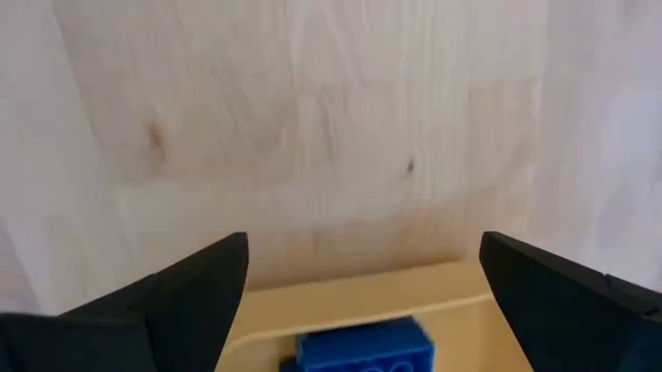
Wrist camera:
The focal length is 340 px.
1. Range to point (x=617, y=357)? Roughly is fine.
The camera is 6 centimetres from point (x=617, y=357).
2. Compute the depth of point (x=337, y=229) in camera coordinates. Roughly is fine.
Looks like 19 centimetres.
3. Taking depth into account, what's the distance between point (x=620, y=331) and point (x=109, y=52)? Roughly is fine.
roughly 19 centimetres
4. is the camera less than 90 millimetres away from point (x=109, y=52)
no
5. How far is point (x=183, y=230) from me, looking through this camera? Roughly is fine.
Approximately 17 centimetres.
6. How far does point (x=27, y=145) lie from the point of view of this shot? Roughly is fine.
15 centimetres, roughly.
